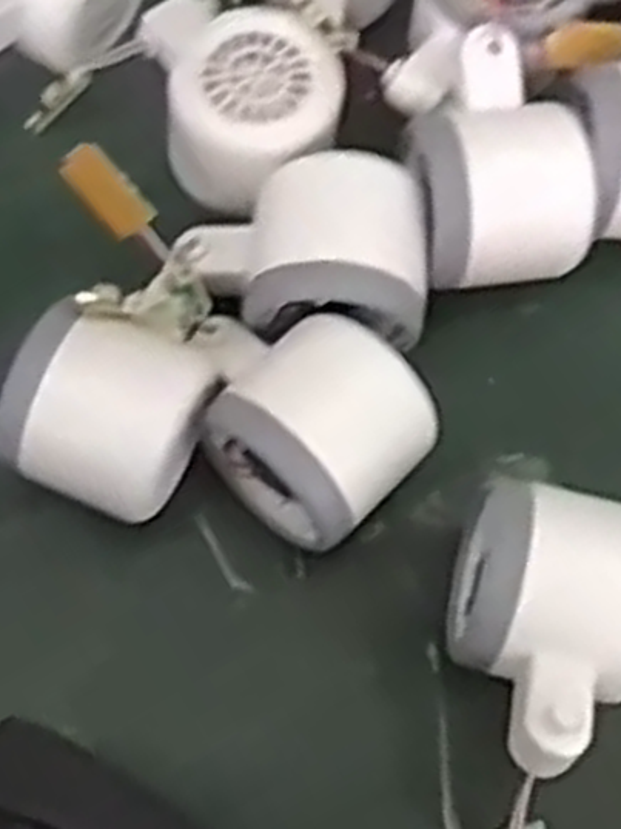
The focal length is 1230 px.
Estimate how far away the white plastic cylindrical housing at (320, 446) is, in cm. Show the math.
Endpoints: (245, 506), (399, 352)
True size ≈ 7.0 cm
Size in pixels = √((399 - 245)² + (506 - 352)²) = 218 px
Distance = focal length · true size / size in pixels = 1230 · 7.0 / 218 = 39.5 cm
